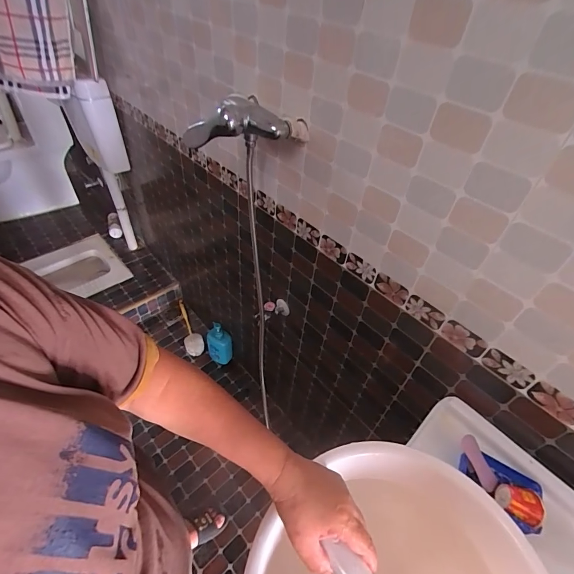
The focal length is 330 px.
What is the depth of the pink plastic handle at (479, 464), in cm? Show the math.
Endpoints: (464, 436), (494, 491)
Real span ~ 10.3 cm
Span in pixels = sqrt((494 - 464)**2 + (491 - 436)**2) = 63 px
Depth = focal length * real span / span in pixels = 330 * 10.3 / 63 = 54.0 cm
